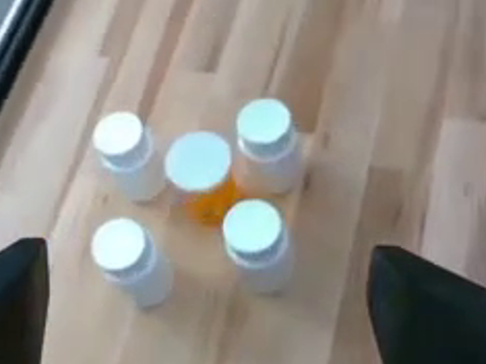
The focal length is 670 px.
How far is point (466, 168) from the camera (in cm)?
46.7
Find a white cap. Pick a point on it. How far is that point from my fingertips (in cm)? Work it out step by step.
Where the fingertips would meet: pixel (219, 280), depth ≈ 11.0 cm
White cap: pixel (197, 164), depth ≈ 44.4 cm
Ahead = object depth - fingertip depth = 44.4 - 11.0 = 33.4 cm
Right of the fingertips ≈ 1.6 cm
Down from the fingertips ≈ -1.8 cm
Total distance = √(ahead² + right² + down²) = √(33.4² + 1.6² + (-1.8)²) = 33.5 cm
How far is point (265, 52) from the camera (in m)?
0.560
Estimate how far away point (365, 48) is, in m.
0.538
